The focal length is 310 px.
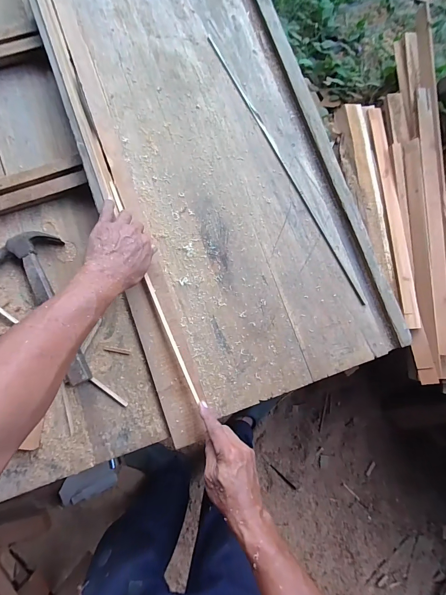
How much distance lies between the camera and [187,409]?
49.6cm

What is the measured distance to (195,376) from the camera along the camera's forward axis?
500mm

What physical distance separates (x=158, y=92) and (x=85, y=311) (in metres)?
0.474

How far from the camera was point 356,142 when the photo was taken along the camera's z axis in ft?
2.773

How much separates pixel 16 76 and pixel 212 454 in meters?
0.740

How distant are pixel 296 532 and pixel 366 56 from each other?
1794 mm

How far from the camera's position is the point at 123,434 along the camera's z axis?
49.7cm

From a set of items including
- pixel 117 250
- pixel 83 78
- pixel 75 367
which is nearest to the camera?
pixel 117 250

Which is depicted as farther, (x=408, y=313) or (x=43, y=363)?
(x=408, y=313)

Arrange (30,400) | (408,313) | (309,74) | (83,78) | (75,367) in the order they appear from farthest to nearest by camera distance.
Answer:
(309,74) > (408,313) > (83,78) > (75,367) > (30,400)

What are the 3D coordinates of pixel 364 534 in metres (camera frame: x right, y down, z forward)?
(0.562, 0.943, 1.218)

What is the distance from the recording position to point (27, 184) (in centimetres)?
52.6

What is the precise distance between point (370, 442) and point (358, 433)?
66mm

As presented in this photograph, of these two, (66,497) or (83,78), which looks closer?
(83,78)

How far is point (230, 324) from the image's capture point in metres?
0.529

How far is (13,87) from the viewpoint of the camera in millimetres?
565

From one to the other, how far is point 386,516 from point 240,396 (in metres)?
1.184

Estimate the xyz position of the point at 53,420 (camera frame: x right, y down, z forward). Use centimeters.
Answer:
(-27.2, 19.7, 49.1)

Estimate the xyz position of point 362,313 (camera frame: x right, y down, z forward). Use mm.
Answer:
(250, 28, 549)

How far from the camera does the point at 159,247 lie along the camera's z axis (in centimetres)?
54.0

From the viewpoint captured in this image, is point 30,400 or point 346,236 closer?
point 30,400

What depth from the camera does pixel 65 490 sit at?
0.960 meters

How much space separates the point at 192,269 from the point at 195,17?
522 millimetres
